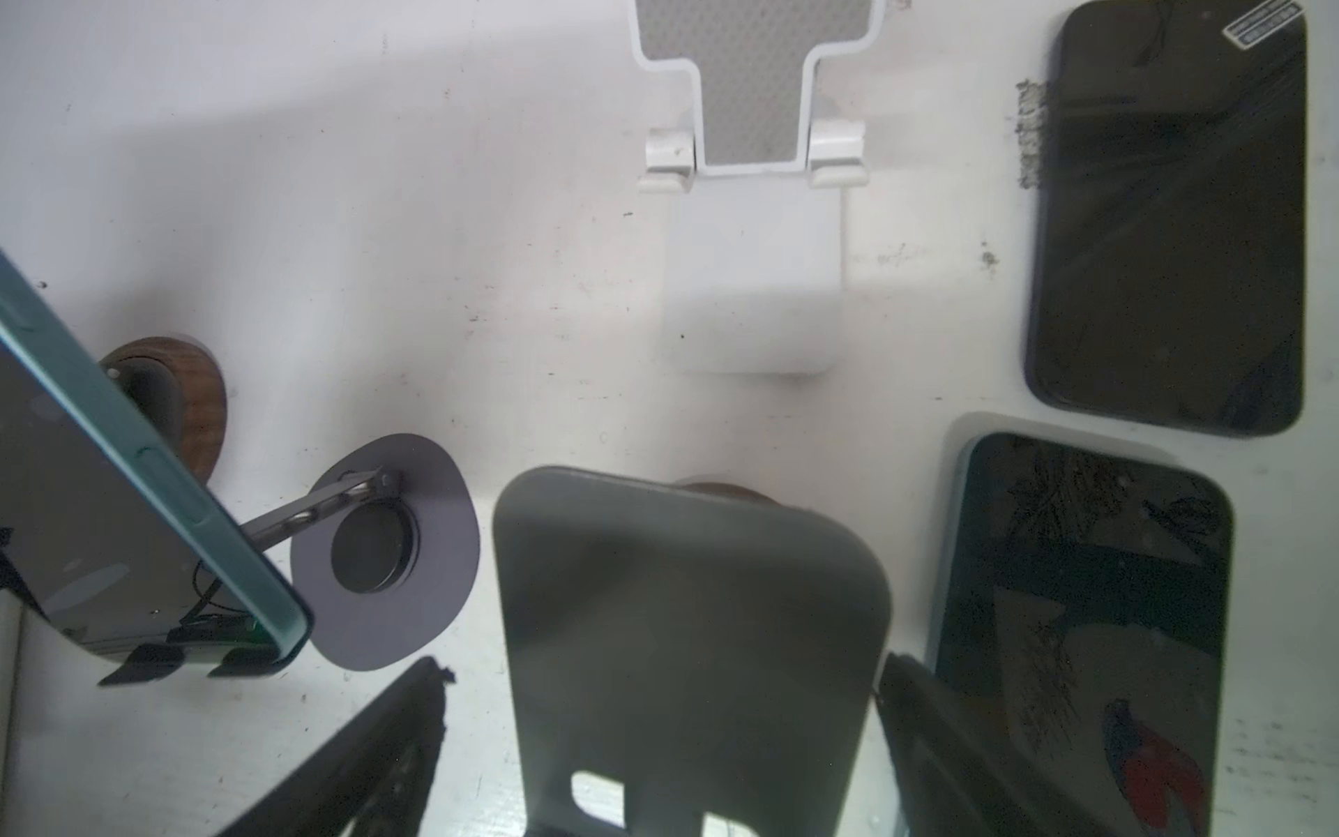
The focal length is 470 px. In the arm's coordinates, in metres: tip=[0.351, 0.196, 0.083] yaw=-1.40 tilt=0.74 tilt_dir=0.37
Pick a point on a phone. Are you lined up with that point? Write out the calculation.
Phone: at (1169, 298)
Where the gripper would land, going straight down: (704, 625)
Error right in the image ≈ 0.155 m
Error up in the image ≈ 0.100 m
Image right, in the arm's axes = (cos(yaw), sin(yaw)) = (cos(-1.40), sin(-1.40)) = (0.170, -0.985)
Image up, in the arm's axes = (-sin(yaw), cos(yaw)) = (0.985, 0.170)
Move = error right * image right + error up * image up = 0.155 * (0.170, -0.985) + 0.100 * (0.985, 0.170) = (0.125, -0.136) m
New position = tip + move = (0.351, 0.196) + (0.125, -0.136) = (0.476, 0.060) m
Distance to move = sqrt(0.125^2 + (-0.136)^2) = 0.185 m
Lined up (within 0.02 m)? 0.185 >= 0.02, so no
